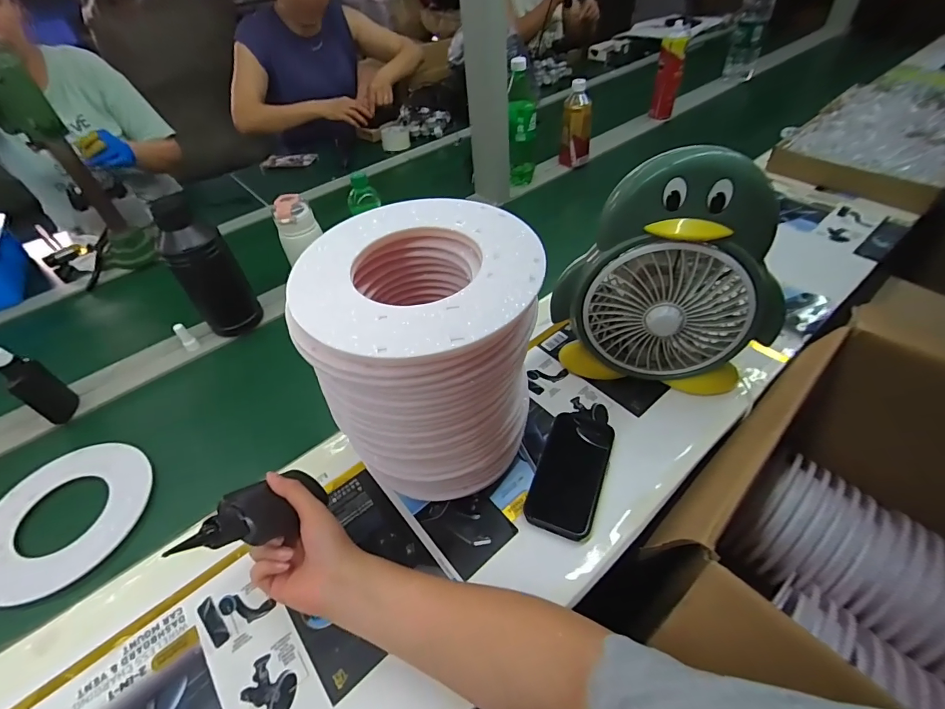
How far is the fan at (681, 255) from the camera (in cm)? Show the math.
Endpoints: (692, 145), (692, 394)
Actual size ≈ 29.6 cm
Size in the image = 394 − 145 = 249 px
Focal length ≈ 430 px
Distance = focal length × actual size ÷ size in the image = 430 × 29.6 ÷ 249 = 51.1 cm
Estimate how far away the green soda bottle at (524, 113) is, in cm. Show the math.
Endpoints: (520, 55), (524, 186)
Actual size ≈ 29.4 cm
Size in the image = √((524 − 520)² + (186 − 55)²) = 131 px
Distance = focal length × actual size ÷ size in the image = 430 × 29.4 ÷ 131 = 96.5 cm
